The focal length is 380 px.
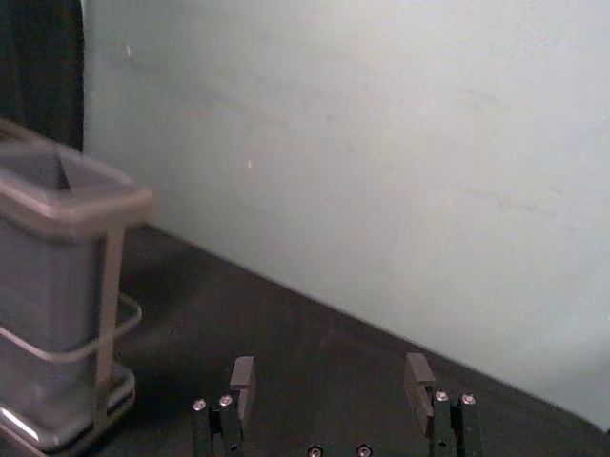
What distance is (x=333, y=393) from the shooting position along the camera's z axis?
12.97 inches

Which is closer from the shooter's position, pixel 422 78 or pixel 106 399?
pixel 106 399

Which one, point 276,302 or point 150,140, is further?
point 150,140

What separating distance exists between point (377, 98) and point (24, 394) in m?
0.61

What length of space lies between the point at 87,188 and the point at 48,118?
0.77m

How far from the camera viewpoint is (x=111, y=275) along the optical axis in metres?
0.20

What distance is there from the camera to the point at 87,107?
85.2 centimetres

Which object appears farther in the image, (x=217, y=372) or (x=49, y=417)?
(x=217, y=372)

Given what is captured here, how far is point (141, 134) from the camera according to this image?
827mm

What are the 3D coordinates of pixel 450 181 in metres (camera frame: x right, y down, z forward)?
(0.253, -0.084, 0.650)

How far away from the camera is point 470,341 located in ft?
2.37

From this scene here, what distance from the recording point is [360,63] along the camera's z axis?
25.28 inches

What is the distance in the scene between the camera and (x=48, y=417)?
0.721 feet

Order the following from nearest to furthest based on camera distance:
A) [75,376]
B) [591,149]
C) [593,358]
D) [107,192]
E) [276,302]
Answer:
[107,192]
[75,376]
[276,302]
[591,149]
[593,358]

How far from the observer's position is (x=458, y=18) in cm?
57.7

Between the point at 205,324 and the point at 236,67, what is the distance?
532mm

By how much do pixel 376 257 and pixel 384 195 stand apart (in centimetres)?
12.4

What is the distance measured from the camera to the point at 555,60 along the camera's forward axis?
0.55 m

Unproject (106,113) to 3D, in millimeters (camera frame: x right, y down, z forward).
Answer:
(-447, -261, 840)

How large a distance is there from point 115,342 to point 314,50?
1.852 ft

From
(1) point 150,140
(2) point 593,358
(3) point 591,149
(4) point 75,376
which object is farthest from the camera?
(1) point 150,140

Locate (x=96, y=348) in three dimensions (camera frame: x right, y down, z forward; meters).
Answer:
(-0.117, 0.067, 0.209)

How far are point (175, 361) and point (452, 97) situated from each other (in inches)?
22.21
